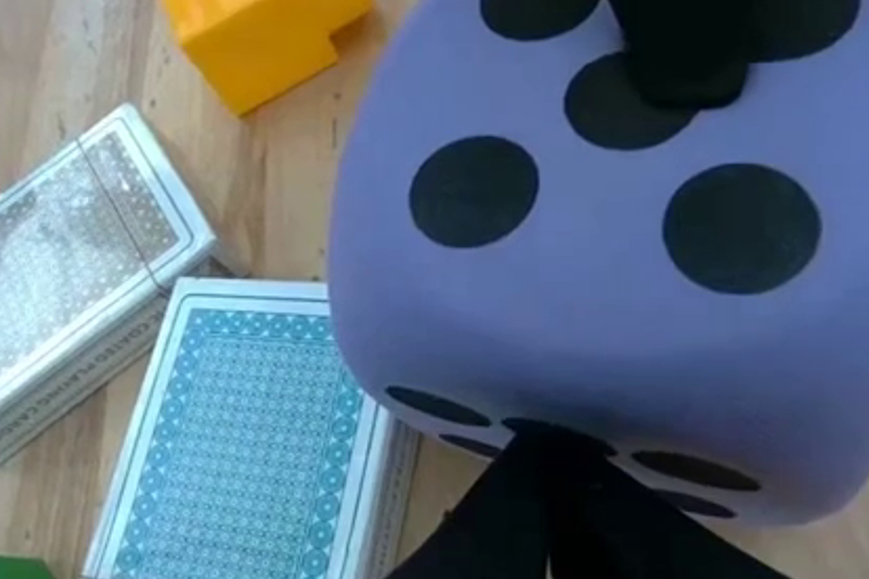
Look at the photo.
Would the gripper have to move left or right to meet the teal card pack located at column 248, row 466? left
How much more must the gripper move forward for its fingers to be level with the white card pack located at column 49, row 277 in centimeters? 8
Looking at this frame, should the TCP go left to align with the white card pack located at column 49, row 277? yes
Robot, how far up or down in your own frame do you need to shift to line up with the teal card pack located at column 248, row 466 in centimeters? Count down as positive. +2
